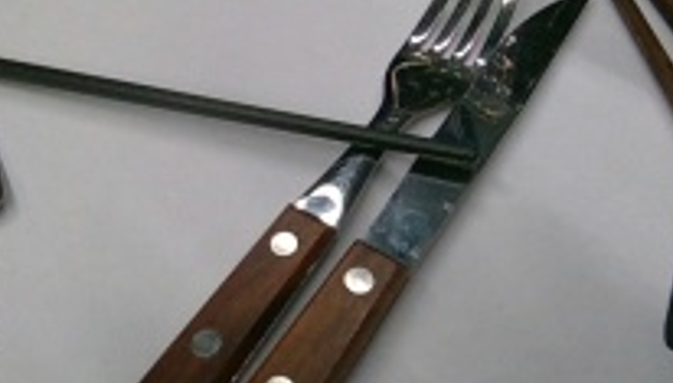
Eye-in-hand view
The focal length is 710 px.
The range from the camera to the spot at pixel [521, 309] is 6 inches.
Seen from the camera, of the wood-handled fork located at [445, 67] and the spot at pixel [641, 250] the further one is the wood-handled fork located at [445, 67].
From where the picture was taken, the spot at pixel [563, 27] is about 8 inches away.
